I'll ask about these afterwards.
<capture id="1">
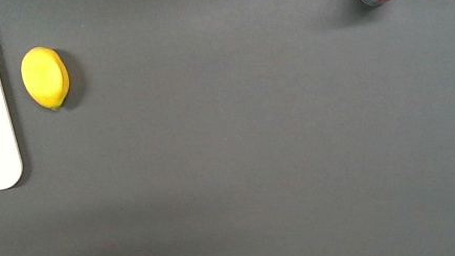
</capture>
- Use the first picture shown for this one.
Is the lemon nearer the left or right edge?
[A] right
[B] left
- [B] left
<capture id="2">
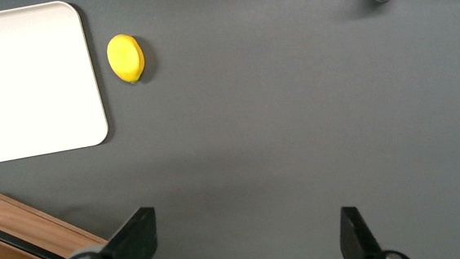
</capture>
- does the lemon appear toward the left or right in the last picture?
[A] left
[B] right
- [A] left
